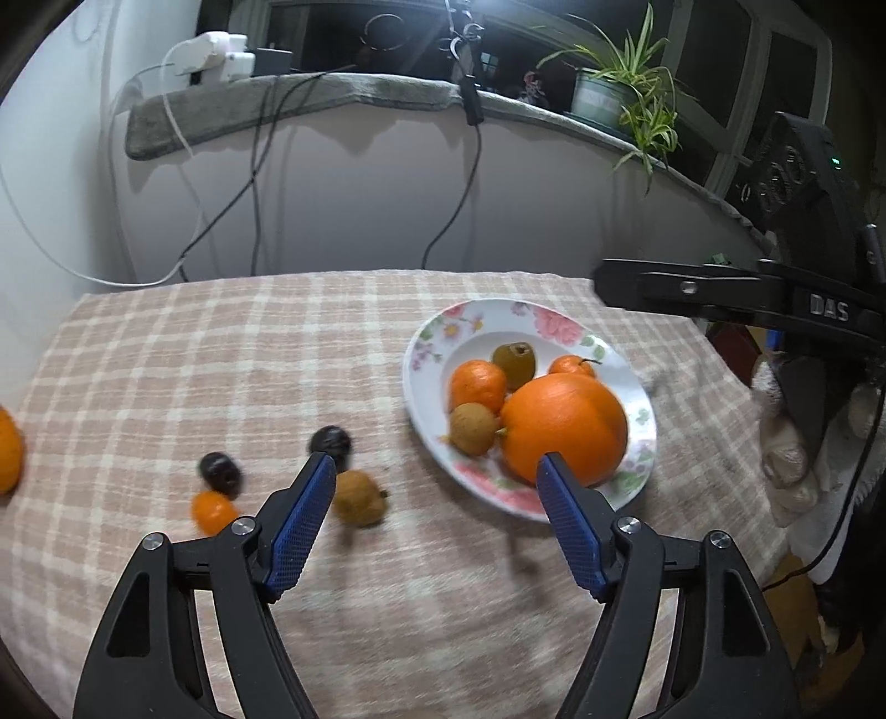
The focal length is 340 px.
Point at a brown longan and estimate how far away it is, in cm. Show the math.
Pixel: (472, 429)
Opposite edges: (452, 411), (491, 447)
Apparent span = sqrt((491 - 452)^2 + (447 - 411)^2) = 53 px
True span: about 2.7 cm
Distance from the camera = focal length * true span / apparent span = 340 * 2.7 / 53 = 17.3 cm
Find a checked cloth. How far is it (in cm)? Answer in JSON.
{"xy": [222, 360], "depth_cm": 21.2}
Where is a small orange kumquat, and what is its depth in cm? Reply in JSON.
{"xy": [214, 512], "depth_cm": 12.9}
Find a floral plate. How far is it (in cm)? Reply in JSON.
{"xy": [640, 437], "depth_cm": 20.0}
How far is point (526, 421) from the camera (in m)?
0.163
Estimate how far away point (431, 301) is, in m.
0.304
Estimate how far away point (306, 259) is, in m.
0.447
